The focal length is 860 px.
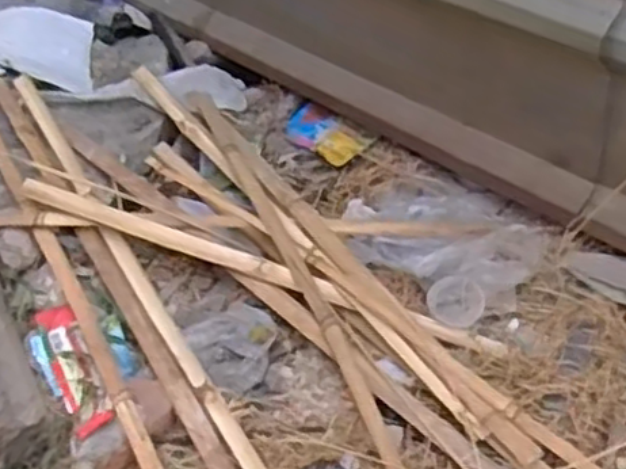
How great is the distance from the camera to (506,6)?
101.6cm

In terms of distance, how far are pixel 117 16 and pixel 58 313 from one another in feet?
2.065

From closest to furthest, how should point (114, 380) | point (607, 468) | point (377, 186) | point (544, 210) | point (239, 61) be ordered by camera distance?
point (607, 468), point (114, 380), point (544, 210), point (377, 186), point (239, 61)

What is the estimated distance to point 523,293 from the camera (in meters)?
1.095

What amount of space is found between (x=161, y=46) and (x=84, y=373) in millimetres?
654

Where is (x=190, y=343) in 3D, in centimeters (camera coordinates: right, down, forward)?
(-15.2, 13.6, 108.2)

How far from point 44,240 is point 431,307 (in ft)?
1.664

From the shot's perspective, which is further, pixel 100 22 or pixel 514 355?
pixel 100 22

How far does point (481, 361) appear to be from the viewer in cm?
101.4

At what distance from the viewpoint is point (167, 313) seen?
109.5 centimetres

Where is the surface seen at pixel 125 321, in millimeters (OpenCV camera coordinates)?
(-232, 108, 1081)

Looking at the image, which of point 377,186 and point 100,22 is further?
point 100,22

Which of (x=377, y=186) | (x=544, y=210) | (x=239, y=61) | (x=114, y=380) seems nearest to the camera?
(x=114, y=380)

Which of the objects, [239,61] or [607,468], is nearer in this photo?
[607,468]

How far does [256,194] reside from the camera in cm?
118.1

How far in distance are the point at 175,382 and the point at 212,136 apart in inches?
14.66

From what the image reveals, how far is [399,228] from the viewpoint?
1.185 metres

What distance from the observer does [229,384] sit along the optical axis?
1032 millimetres

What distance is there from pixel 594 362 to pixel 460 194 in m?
0.328

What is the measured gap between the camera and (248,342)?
3.457ft

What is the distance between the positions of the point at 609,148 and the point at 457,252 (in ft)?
0.738

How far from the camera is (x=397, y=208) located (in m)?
1.208

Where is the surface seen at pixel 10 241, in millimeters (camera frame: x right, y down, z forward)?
(-392, 10, 1135)
